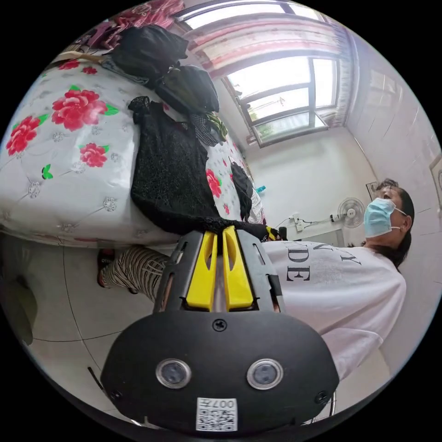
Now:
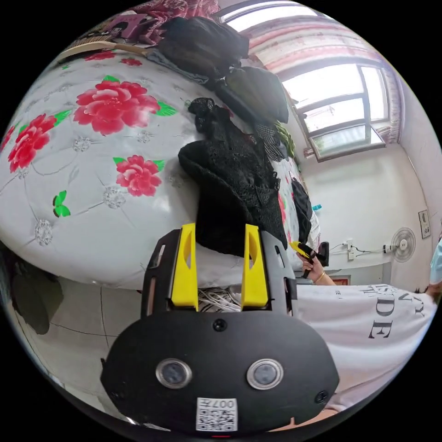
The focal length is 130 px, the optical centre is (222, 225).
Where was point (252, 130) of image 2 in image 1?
[186, 119]
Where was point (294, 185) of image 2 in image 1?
[233, 167]
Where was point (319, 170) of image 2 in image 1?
[262, 155]
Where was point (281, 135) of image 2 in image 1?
[211, 122]
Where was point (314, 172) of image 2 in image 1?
[258, 157]
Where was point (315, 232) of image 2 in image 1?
[257, 207]
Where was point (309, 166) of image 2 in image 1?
[252, 152]
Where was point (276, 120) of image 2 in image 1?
[207, 110]
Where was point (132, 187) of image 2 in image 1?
[89, 162]
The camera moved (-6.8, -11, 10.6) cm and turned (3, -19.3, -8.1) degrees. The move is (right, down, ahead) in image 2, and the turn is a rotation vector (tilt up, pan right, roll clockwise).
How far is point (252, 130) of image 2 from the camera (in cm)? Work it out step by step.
Same point in image 1: (186, 119)
Lens distortion: too large to triangulate
Depth by eye ≈ 61.9 cm
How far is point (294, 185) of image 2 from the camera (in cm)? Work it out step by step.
Same point in image 1: (233, 167)
Lens distortion: too large to triangulate
Depth by eye ≈ 113.0 cm
